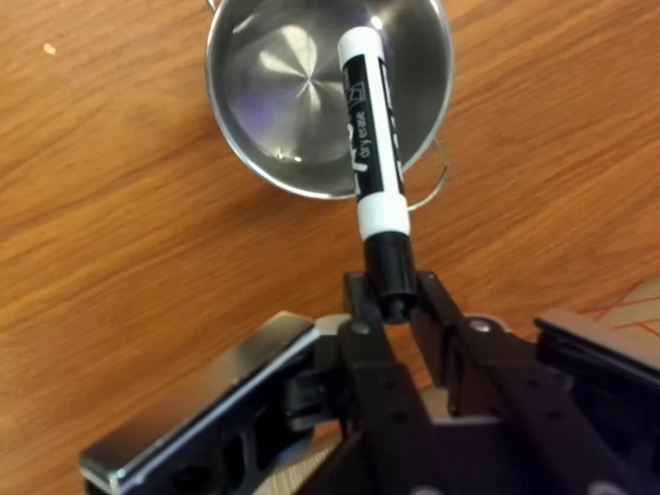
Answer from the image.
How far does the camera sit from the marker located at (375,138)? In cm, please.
approx. 16.8 centimeters

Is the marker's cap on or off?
On

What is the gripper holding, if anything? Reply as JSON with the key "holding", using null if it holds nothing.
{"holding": "dry erase marker"}

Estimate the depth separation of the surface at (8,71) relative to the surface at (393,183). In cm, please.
approx. 6.2 centimeters

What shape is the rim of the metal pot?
Round

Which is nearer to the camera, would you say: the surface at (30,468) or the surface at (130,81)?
the surface at (130,81)

